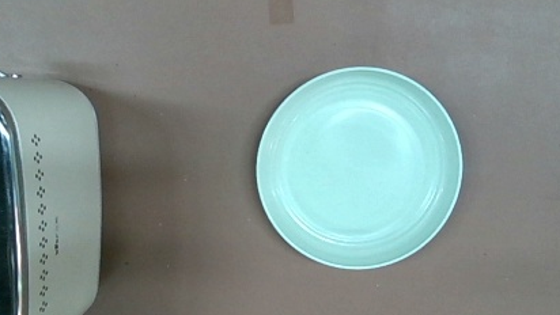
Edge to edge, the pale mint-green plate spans 198 mm.
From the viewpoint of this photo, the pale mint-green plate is 524 mm away.
